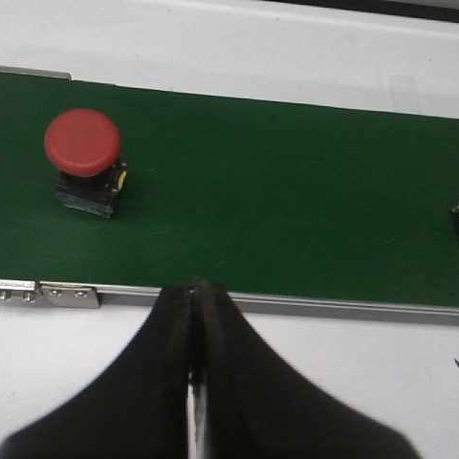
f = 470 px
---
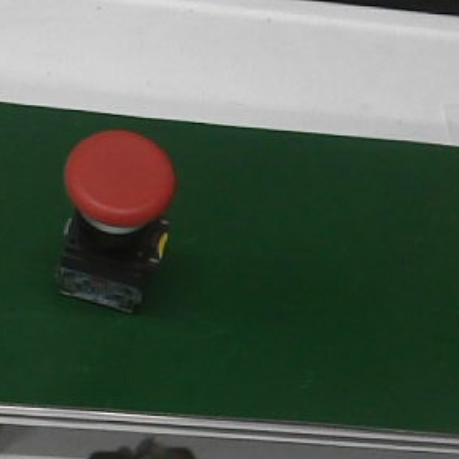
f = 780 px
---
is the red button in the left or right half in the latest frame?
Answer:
left
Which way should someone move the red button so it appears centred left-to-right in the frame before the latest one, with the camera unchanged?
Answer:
right
